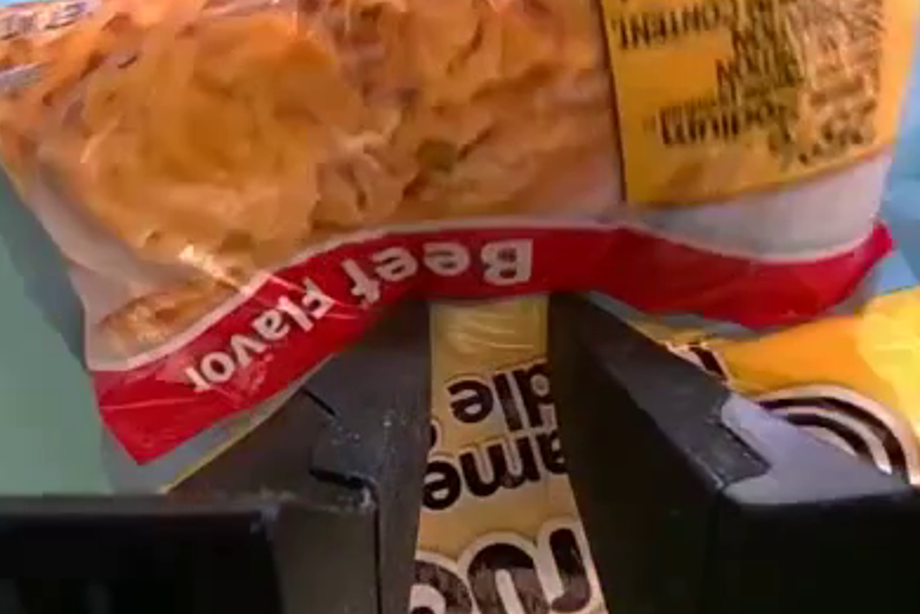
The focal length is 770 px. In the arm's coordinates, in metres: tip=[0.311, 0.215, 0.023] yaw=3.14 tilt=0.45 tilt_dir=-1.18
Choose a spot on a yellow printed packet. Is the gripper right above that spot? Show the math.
Yellow printed packet: pixel (501, 471)
Going straight down, the gripper lands at: (505, 342)
Error right in the picture ≈ 0.000 m
Error up in the picture ≈ -0.016 m
Picture right, in the arm's axes = (cos(yaw), sin(yaw)) = (cos(3.14), sin(3.14)) = (-1.000, 0.002)
Picture up, in the arm's axes = (-sin(yaw), cos(yaw)) = (-0.002, -1.000)
Move = error right · picture right + error up · picture up = 0.000 · (-1.000, 0.002) + (-0.016) · (-0.002, -1.000) = (0.000, 0.016) m
New position = tip + move = (0.311, 0.215) + (0.000, 0.016) = (0.311, 0.231) m
Length of the move = √(0.000² + 0.016²) = 0.016 m
Lined up (within 0.02 m)? 0.016 < 0.02, so yes
